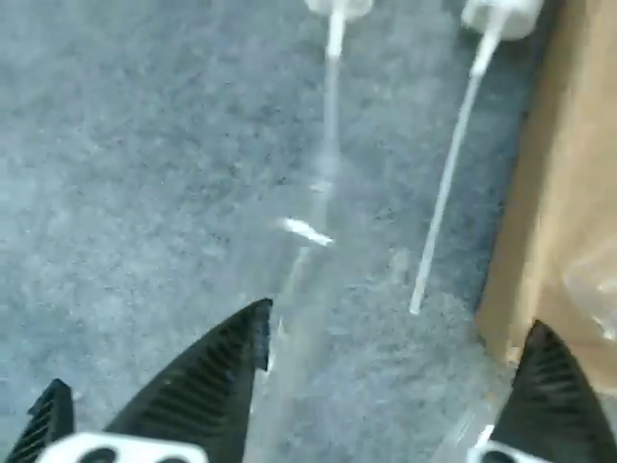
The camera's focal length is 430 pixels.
the point at (72, 314) camera depth (inches):
8
range to the box wall at (569, 193) (inches):
6
the point at (359, 265) distance from lens (inches):
7
range to the point at (339, 54) (inches):
6
distance between the point at (194, 231) and the box wall at (569, 193) (inches):
6
the point at (491, 177) range from camera (inches):
6
measured depth of the point at (482, 292) (inches):
6
